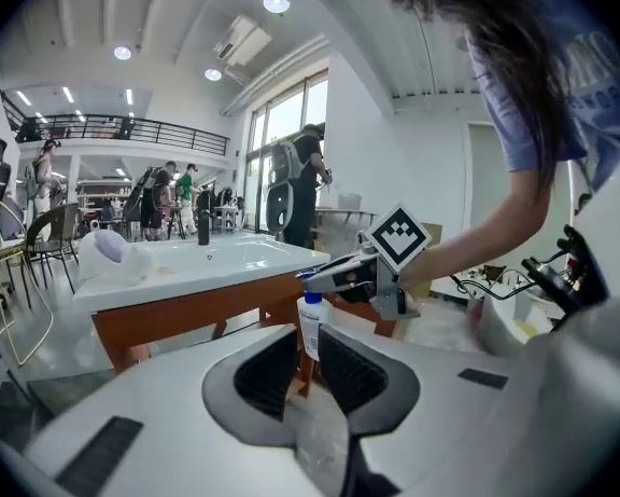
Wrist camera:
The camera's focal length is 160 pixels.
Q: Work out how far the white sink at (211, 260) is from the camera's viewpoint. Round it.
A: 0.50 m
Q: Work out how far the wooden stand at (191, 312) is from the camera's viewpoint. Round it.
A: 0.24 m
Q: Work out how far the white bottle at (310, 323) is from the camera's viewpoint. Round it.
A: 0.27 m
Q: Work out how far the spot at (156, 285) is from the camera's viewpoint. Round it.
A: 0.19 m
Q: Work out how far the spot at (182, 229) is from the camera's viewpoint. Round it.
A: 2.67 m
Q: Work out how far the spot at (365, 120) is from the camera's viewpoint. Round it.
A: 2.24 m
